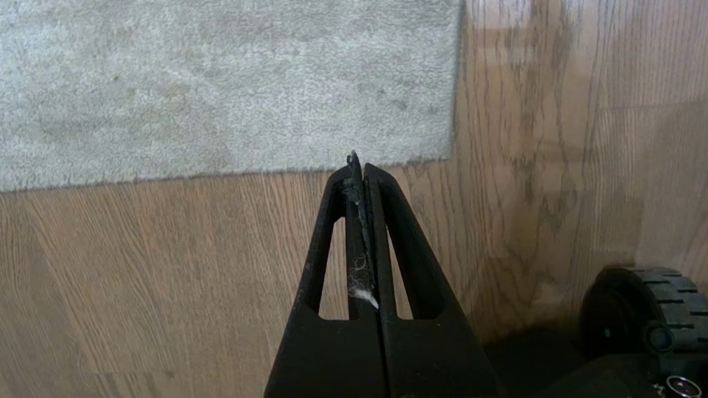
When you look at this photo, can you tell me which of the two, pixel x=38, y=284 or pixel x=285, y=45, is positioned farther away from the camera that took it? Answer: pixel x=38, y=284
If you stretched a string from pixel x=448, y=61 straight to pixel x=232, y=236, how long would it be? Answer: about 0.302 m
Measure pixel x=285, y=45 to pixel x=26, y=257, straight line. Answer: about 0.410 m
